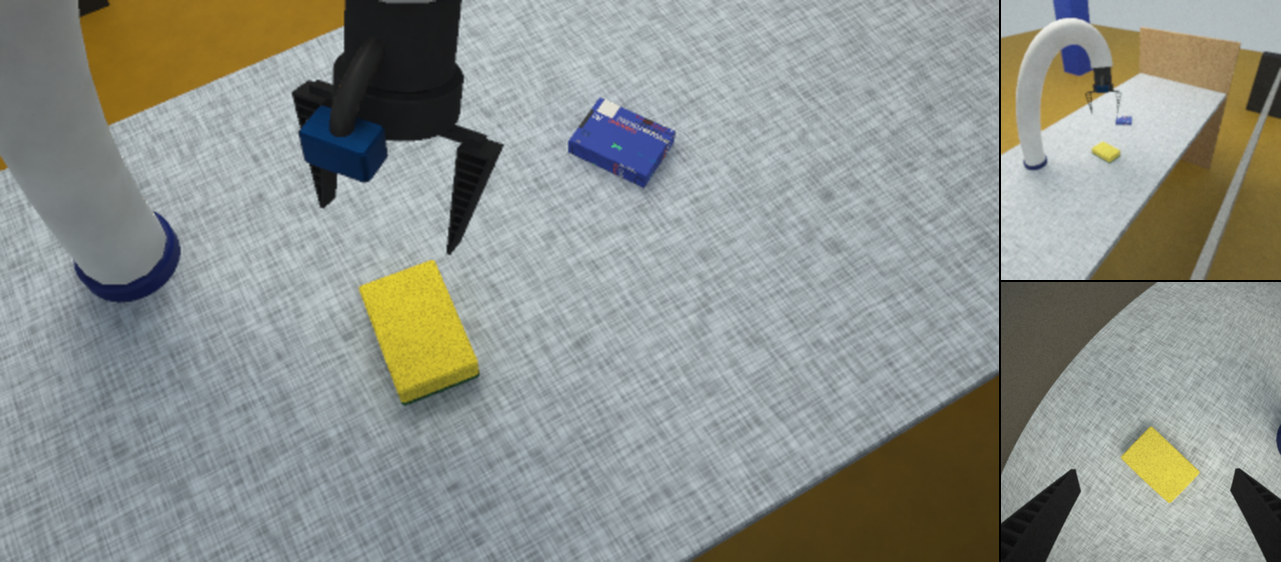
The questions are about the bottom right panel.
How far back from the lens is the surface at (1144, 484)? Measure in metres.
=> About 0.285 m.
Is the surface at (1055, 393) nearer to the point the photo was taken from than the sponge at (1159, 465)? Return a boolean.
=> False
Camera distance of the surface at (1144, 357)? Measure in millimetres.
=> About 318 mm.
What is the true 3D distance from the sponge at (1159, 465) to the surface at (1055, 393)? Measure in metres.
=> About 0.246 m.
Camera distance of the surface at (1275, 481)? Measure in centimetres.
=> About 26.0 cm.
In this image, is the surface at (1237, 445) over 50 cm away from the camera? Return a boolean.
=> False
